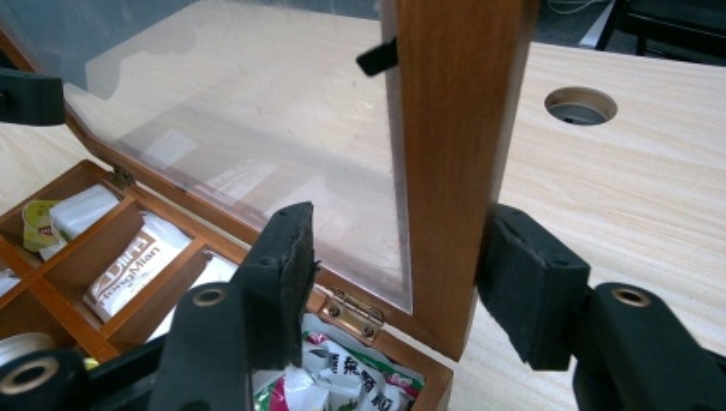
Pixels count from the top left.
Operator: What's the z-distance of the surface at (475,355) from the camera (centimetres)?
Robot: Its depth is about 18.0 cm.
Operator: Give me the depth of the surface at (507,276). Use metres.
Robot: Approximately 0.079 m.
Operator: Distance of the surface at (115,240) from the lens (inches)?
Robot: I'd estimate 8.1 in.
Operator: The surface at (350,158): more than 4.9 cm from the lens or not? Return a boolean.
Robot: true
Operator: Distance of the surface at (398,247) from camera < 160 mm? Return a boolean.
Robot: true
